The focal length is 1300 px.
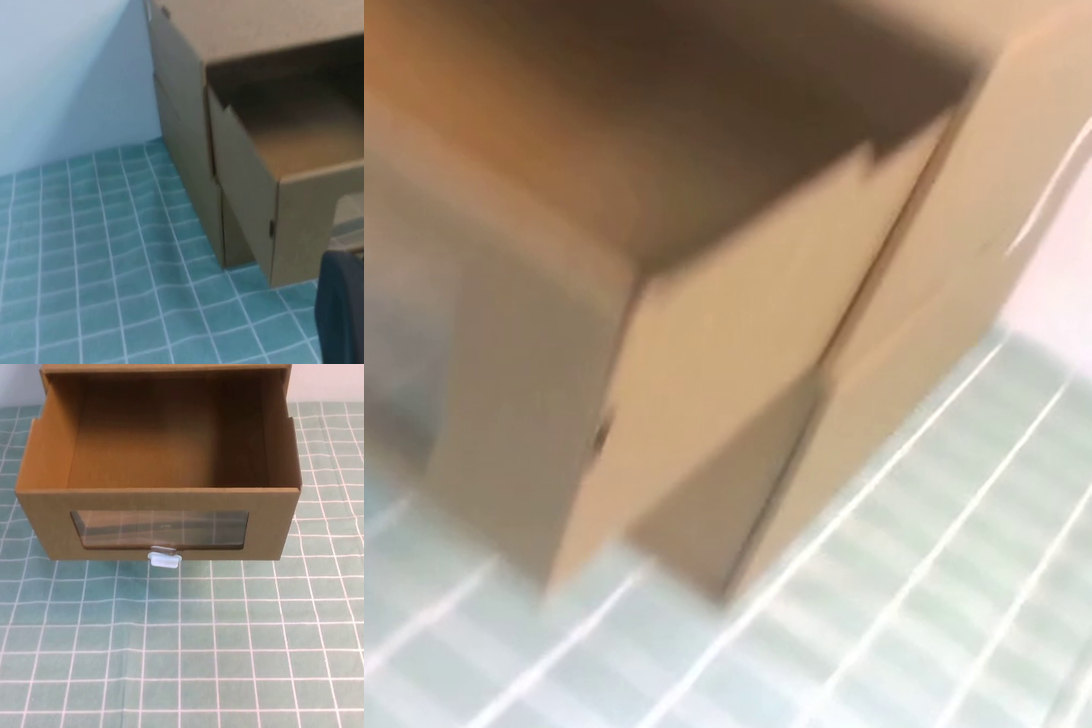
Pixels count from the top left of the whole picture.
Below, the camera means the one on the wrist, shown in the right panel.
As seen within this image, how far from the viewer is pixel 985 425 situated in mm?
756

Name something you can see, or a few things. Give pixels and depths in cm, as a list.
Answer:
- box [707,351]: 35.2 cm

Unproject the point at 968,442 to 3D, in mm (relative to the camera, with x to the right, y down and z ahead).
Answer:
(137, 45, 737)

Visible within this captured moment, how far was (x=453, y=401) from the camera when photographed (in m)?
0.34

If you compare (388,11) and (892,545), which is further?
(892,545)

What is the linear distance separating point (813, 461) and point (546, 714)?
0.477 ft

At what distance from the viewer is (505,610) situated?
534 millimetres

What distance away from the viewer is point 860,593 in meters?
0.61

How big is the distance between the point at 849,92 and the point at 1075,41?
0.09 m

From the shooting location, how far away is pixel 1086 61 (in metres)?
0.53

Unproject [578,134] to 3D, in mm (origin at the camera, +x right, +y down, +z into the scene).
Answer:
(-61, -94, 540)

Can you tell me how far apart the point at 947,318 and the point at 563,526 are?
0.32 metres

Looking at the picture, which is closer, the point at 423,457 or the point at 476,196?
the point at 476,196

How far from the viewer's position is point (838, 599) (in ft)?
1.98

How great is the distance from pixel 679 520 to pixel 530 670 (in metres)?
0.09

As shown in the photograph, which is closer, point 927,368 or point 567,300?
point 567,300

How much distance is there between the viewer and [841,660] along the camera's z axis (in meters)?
0.57

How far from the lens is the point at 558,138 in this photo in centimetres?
53.8
